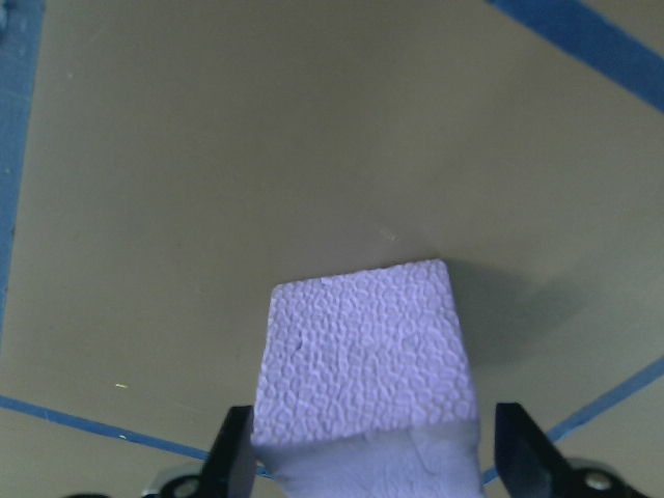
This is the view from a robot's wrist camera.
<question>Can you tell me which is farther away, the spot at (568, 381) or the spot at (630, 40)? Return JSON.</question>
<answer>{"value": "spot at (568, 381)"}</answer>
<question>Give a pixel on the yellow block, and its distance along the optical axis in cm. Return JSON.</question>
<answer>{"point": null, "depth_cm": null}</answer>
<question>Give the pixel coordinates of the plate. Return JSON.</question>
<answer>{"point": null}</answer>
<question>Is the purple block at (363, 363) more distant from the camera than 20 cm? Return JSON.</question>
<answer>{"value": false}</answer>
